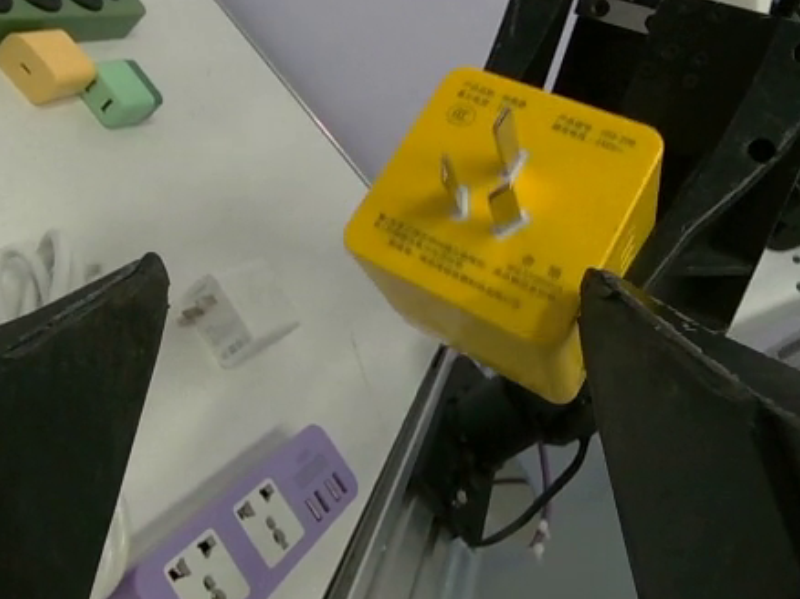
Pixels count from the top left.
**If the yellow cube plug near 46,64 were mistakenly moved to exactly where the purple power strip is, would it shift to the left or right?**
right

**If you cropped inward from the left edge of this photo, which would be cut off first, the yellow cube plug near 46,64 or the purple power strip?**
the yellow cube plug

